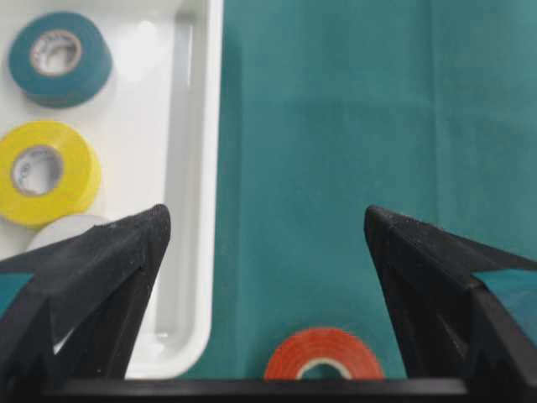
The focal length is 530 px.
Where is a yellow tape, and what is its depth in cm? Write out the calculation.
Position in the image: (49, 167)
Edges: (50, 121), (50, 221)
Size in pixels = 221 - 121 = 100 px
Physical size ≈ 7.1 cm
Distance from the camera = focal length · physical size / size in pixels = 530 · 7.1 / 100 = 37.6 cm
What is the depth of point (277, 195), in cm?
37.7
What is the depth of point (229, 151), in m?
0.386
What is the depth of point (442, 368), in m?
0.122
